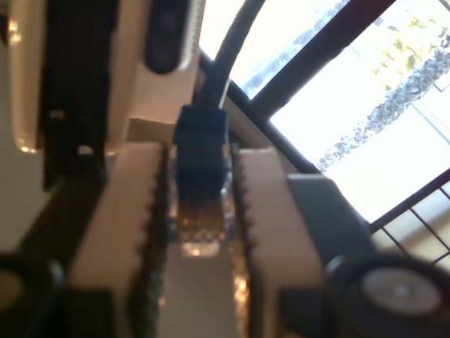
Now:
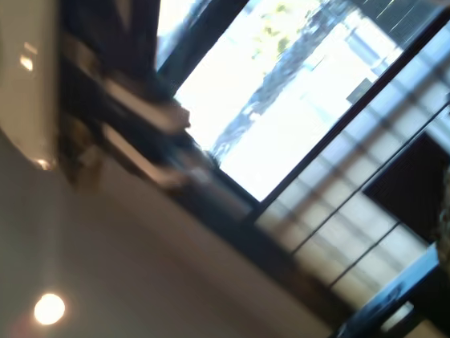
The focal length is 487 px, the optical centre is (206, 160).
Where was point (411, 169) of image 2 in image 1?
out of view
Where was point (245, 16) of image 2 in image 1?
[374, 28]
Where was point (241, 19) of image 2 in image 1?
[369, 32]
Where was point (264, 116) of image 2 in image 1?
[381, 133]
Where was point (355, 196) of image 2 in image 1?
out of view
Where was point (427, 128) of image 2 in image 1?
out of view
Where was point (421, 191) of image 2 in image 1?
out of view
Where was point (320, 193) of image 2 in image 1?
[434, 228]
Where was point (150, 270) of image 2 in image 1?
hidden
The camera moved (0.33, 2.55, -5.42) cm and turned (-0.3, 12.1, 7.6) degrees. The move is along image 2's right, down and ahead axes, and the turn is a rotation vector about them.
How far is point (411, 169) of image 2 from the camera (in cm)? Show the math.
Match in image 1: out of view, so can't triangulate
Estimated depth ≈ 229.6 cm
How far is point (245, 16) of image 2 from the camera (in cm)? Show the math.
Match in image 1: (374, 28)
Lens distortion: small
With the camera's turn undone = (374, 28) rotated by (0.3, -12.1, -7.6) degrees = (248, 18)
Shift in x = 248 − 245 = 3 px, too small to triangulate
Estimated depth ≈ 276.3 cm
